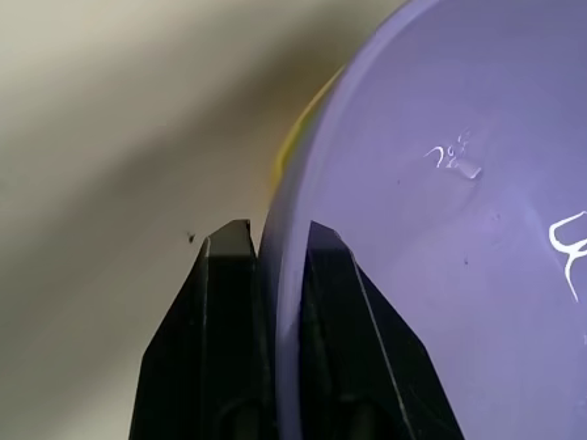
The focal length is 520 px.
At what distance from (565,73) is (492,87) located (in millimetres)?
18

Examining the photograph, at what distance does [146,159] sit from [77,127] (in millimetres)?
37

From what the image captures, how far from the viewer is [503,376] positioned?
145 millimetres

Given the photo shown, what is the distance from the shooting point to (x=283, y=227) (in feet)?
0.236

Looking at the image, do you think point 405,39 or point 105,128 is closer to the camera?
point 405,39

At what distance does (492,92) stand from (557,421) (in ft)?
0.300

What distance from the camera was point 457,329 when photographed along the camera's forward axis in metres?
0.140

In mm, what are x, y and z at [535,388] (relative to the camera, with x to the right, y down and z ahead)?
(65, 45, 149)

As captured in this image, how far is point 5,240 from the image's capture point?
22.2 cm

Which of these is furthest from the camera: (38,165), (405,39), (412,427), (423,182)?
(38,165)

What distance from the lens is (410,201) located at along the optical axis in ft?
0.439

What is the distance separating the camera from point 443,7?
9.0 centimetres

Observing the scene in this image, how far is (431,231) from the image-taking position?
13.9 centimetres

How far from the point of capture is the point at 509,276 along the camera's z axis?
14.8 centimetres

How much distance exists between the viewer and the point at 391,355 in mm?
66

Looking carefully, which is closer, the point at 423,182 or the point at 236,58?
the point at 423,182

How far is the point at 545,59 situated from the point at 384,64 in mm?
52

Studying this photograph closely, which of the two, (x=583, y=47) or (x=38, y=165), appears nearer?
(x=583, y=47)

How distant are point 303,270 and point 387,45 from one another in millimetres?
38

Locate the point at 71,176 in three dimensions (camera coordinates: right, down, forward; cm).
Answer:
(-10.7, -2.1, 23.9)

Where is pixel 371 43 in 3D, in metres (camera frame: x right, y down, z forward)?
(0.012, -0.027, 0.079)

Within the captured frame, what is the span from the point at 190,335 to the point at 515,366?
4.39 inches

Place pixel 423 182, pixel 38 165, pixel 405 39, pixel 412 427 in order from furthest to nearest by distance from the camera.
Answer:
pixel 38 165, pixel 423 182, pixel 405 39, pixel 412 427
